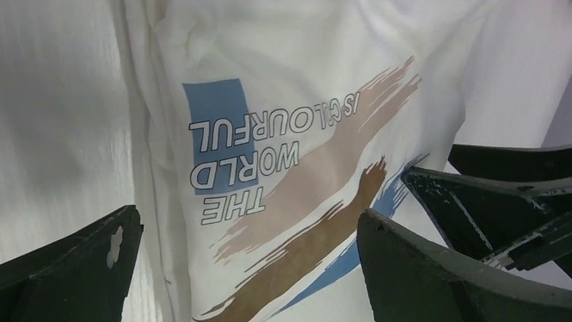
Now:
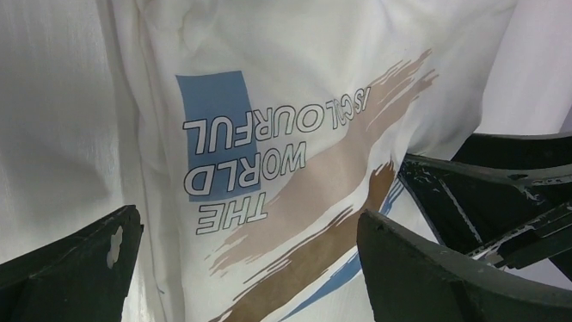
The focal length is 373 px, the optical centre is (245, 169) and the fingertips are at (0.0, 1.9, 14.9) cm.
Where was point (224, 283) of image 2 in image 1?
[227, 271]
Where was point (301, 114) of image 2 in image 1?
[293, 117]
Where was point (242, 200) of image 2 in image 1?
[242, 193]
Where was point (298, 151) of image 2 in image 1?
[291, 149]
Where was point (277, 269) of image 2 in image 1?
[275, 258]
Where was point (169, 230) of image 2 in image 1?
[176, 223]
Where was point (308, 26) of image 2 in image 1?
[298, 38]
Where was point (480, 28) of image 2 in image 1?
[458, 36]
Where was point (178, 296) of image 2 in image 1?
[184, 286]
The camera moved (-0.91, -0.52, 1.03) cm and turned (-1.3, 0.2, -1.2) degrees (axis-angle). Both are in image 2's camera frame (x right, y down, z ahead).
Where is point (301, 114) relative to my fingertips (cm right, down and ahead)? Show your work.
In image 1: (293, 117)
Lens distortion: small
Corrected for the turn = (293, 117) rotated by (1.3, -0.2, 1.2) degrees = (293, 109)
Parallax in x = 293 - 301 = -8 px, too small to triangulate
Depth ≈ 18.6 cm
Right of the camera = (x - centre x) × depth / focal length = (301 - 245) × 18.6 / 373 = 2.8 cm
Down from the camera = (y - centre y) × depth / focal length = (114 - 169) × 18.6 / 373 = -2.7 cm
From the fingertips = (right, down, depth) - fingertips = (2.8, -2.7, 18.6) - (0.0, 1.9, 14.9) = (2.8, -4.6, 3.7) cm
Is that point where the fingertips would close? no
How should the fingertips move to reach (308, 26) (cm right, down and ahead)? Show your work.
In image 1: (298, 38)
Lens distortion: small
Corrected for the turn = (298, 38) rotated by (1.3, -0.2, 1.2) degrees = (300, 30)
Parallax in x = 300 - 308 = -8 px, too small to triangulate
Depth ≈ 17.9 cm
Right of the camera = (x - centre x) × depth / focal length = (308 - 245) × 17.9 / 373 = 3.0 cm
Down from the camera = (y - centre y) × depth / focal length = (26 - 169) × 17.9 / 373 = -6.9 cm
From the fingertips = (right, down, depth) - fingertips = (3.0, -6.9, 17.9) - (0.0, 1.9, 14.9) = (3.0, -8.8, 3.0) cm
Is that point where the fingertips would close? no
